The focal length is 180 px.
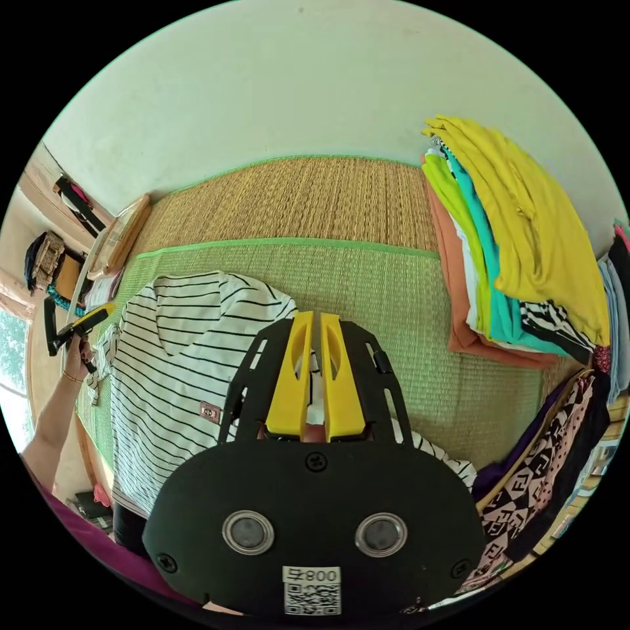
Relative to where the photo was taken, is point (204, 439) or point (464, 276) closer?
point (464, 276)

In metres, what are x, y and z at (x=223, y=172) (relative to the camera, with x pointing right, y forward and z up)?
(-0.263, 0.392, 0.422)

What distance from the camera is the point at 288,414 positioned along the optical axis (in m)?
0.06

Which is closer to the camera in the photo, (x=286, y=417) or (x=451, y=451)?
(x=286, y=417)

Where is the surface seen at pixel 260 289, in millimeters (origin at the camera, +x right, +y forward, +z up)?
(-78, 261, 42)

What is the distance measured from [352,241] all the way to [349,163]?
0.761 feet

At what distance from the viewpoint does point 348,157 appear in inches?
12.67

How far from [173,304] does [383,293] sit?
369 mm

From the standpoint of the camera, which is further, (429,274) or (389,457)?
(429,274)

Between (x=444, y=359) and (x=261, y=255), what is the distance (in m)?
0.31

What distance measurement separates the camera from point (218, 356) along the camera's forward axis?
24.4cm

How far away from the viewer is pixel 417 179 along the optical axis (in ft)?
0.93

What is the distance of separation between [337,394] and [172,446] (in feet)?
1.16

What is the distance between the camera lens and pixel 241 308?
0.842 ft

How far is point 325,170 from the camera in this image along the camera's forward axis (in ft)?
1.04

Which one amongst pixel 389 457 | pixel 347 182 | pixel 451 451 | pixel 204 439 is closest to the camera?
pixel 389 457

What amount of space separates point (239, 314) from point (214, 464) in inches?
9.24

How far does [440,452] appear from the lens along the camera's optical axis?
15.9 centimetres

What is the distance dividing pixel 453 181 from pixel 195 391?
0.49 m

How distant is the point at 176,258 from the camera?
33.4 cm

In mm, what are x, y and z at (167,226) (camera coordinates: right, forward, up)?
(-418, 384, 263)

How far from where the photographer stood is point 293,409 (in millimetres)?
64

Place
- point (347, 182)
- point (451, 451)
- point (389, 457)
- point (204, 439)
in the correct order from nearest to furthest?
point (389, 457), point (451, 451), point (204, 439), point (347, 182)
